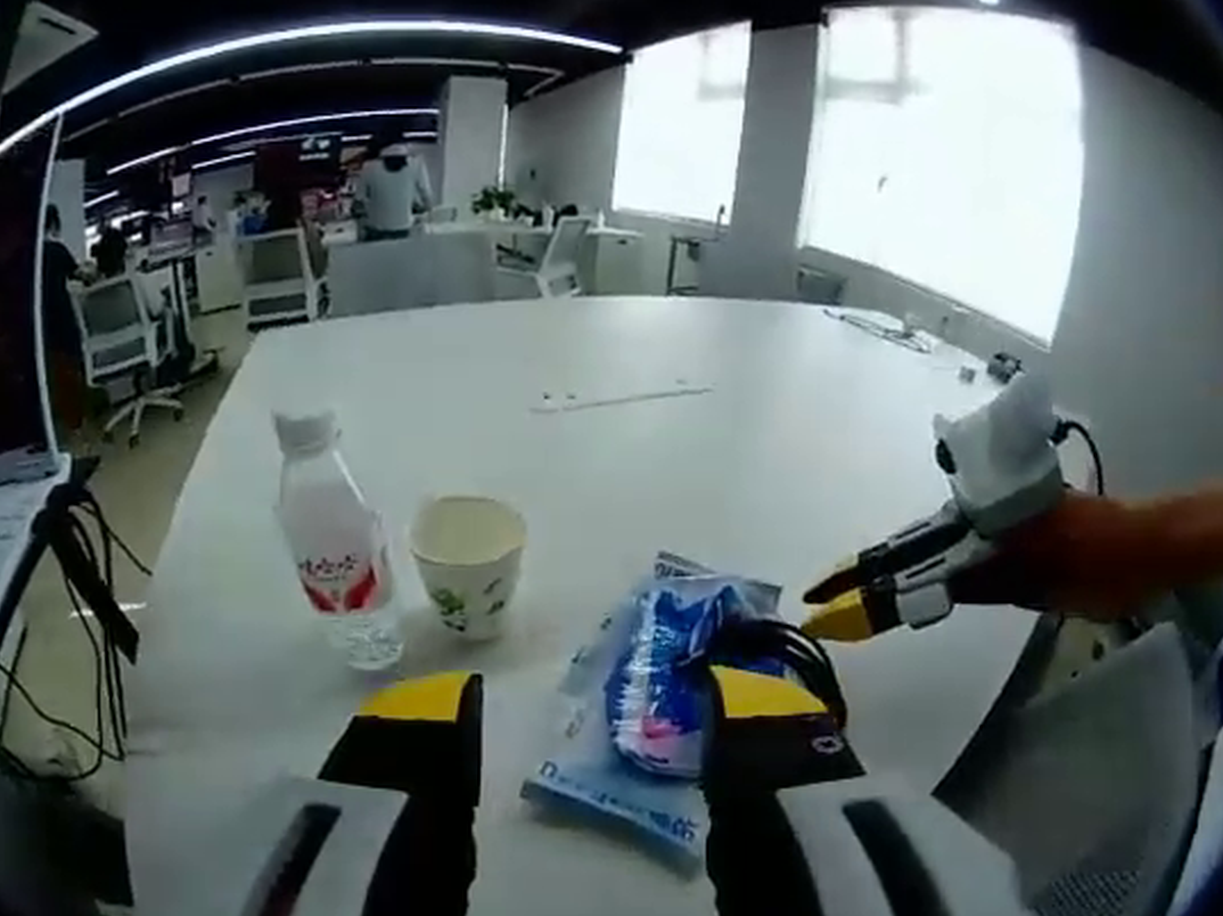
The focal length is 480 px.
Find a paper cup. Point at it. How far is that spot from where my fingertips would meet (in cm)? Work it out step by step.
Where the fingertips would meet: at (583, 651), depth ~ 12.4 cm
Paper cup: at (463, 566), depth ~ 25.4 cm
Forward = object depth - fingertip depth = 25.4 - 12.4 = 13.0 cm
Right of the fingertips ~ -6.8 cm
Down from the fingertips ~ 0.5 cm
Distance = sqrt(forward**2 + right**2 + down**2) = sqrt(13.0**2 + (-6.8)**2 + 0.5**2) = 14.7 cm
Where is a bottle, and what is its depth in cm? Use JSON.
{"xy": [333, 566], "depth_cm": 21.4}
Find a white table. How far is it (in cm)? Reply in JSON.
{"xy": [764, 415], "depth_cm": 65.7}
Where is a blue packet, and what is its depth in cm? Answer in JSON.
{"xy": [657, 687], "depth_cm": 26.1}
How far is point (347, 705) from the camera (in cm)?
24.2
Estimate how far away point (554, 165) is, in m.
5.035
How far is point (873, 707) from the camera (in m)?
0.263
